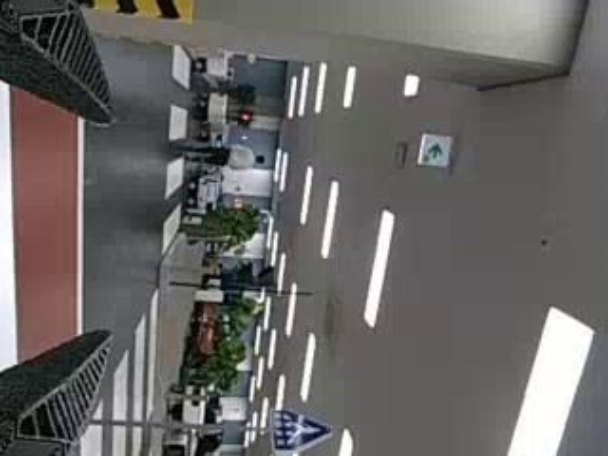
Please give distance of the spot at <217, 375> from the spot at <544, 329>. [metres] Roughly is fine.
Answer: 10.05 metres.
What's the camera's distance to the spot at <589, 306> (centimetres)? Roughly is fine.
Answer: 194 centimetres.
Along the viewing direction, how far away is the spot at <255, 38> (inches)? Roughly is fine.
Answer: 87 inches.
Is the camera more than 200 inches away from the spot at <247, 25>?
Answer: No.
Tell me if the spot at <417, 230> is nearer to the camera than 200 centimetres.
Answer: No.
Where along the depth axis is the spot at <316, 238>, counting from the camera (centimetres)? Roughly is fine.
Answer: 807 centimetres.
